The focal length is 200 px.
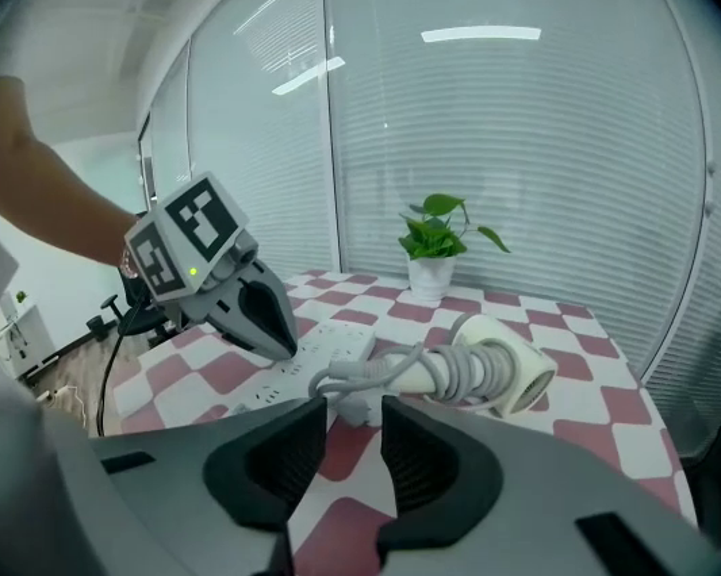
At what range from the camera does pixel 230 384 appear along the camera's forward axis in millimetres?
225

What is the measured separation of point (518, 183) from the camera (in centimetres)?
37.1

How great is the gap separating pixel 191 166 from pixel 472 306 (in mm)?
1591

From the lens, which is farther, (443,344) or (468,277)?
(468,277)

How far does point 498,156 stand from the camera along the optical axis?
371 mm

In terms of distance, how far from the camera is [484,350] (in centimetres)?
16.8

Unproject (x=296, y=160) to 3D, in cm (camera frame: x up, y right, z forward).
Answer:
(43.5, -21.4, 61.6)

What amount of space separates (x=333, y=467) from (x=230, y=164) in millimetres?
1121

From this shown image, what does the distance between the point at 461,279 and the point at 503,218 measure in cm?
19.0

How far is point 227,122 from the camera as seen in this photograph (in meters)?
0.685

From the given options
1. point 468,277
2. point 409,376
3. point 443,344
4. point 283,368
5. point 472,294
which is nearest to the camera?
point 409,376

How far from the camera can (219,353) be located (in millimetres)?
285

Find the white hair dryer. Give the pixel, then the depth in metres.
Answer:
(499, 367), 0.159 metres

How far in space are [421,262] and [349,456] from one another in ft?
1.109

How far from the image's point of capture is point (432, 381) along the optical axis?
15.6 cm

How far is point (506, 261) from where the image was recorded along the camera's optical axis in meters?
0.450

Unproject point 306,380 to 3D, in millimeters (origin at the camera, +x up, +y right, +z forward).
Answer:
(-99, -58, 202)

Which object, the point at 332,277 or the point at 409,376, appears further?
the point at 332,277
